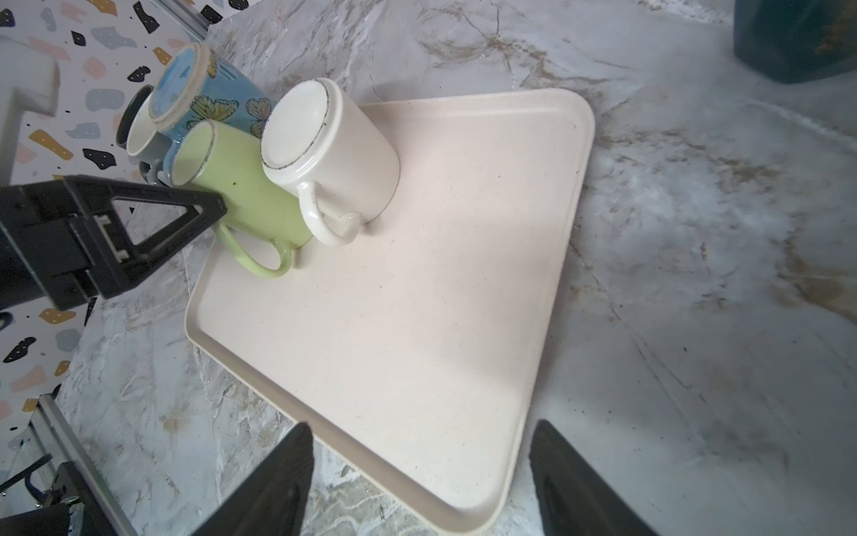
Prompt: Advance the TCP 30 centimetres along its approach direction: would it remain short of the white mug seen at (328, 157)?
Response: nope

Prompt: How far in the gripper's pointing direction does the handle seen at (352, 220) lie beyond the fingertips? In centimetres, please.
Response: That'd be 17.1 centimetres.

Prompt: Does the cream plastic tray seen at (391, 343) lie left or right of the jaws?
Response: The cream plastic tray seen at (391, 343)? left.

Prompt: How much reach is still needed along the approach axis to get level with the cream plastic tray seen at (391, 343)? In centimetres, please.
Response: I'd say 11.6 centimetres.

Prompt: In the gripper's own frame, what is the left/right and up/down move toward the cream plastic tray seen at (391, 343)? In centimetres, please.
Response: It's 2.5 centimetres to the left and 6.2 centimetres down in the gripper's frame.

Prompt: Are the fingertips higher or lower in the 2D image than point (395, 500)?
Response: The fingertips are higher in the 2D image.

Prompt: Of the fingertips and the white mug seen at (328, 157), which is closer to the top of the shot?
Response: The white mug seen at (328, 157) is closer to the top edge than the fingertips.

